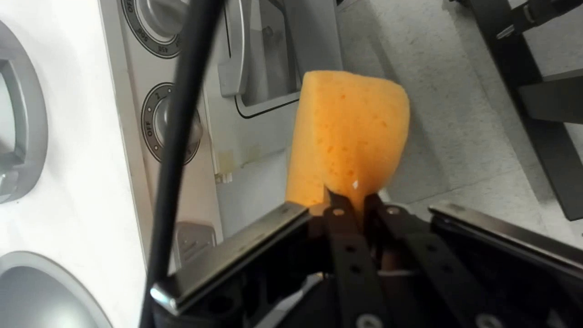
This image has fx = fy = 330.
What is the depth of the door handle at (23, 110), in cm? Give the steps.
Physical span ≈ 9.2 cm
Edges: (23, 48), (23, 195)
Span in pixels = 195 - 48 = 147 px
Distance from the camera = focal length × physical span / span in pixels = 330 × 9.2 / 147 = 20.7 cm
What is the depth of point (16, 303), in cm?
25.8
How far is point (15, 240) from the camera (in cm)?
23.5
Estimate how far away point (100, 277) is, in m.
0.209
